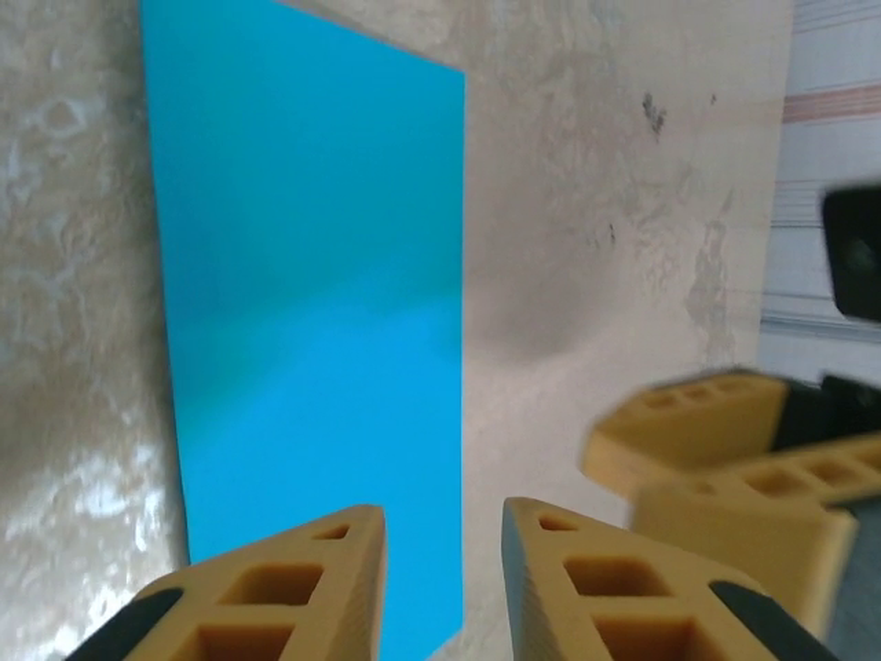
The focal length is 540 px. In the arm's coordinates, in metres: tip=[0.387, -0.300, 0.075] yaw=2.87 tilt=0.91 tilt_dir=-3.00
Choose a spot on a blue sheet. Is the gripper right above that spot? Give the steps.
Blue sheet: pixel (307, 138)
Where the gripper would land: (264, 448)
Error right in the image: about 0.012 m
Error up in the image: about 0.074 m
Image right, in the arm's axes = (cos(yaw), sin(yaw)) = (cos(2.87), sin(2.87)) = (-0.963, 0.268)
Image up, in the arm's axes = (-sin(yaw), cos(yaw)) = (-0.268, -0.963)
Move = error right * image right + error up * image up = 0.012 * (-0.963, 0.268) + 0.074 * (-0.268, -0.963) = (-0.031, -0.068) m
Target = tip + move = (0.387, -0.300) + (-0.031, -0.068) = (0.356, -0.368) m
Distance to move = sqrt((-0.031)^2 + (-0.068)^2) = 0.075 m
Lined up (within 0.02 m)? 0.075 >= 0.02, so no
